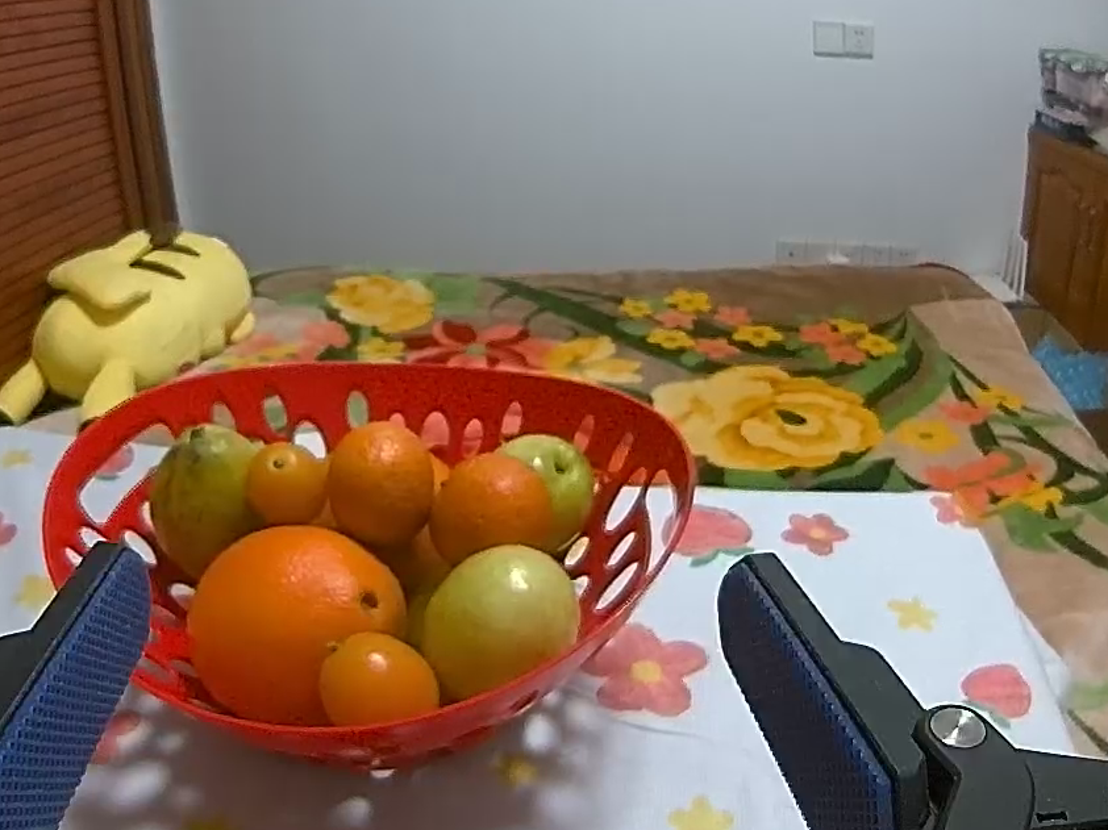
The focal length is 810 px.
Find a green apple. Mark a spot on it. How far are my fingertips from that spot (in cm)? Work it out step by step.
Where the fingertips would meet: pixel (442, 554), depth ≈ 12.9 cm
Green apple: pixel (503, 621), depth ≈ 22.8 cm
Ahead = object depth - fingertip depth = 22.8 - 12.9 = 9.9 cm
Right of the fingertips ≈ 1.9 cm
Down from the fingertips ≈ 4.9 cm
Straight-line distance = sqrt(ahead^2 + right^2 + down^2) = sqrt(9.9^2 + 1.9^2 + 4.9^2) = 11.2 cm
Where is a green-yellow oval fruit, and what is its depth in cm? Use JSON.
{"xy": [203, 496], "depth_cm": 29.8}
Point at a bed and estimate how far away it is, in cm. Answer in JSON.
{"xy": [786, 408], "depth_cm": 101.2}
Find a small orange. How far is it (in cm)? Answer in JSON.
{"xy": [378, 680], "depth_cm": 22.0}
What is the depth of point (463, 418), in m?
0.392
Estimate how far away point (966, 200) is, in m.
1.849
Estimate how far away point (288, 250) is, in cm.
241.1
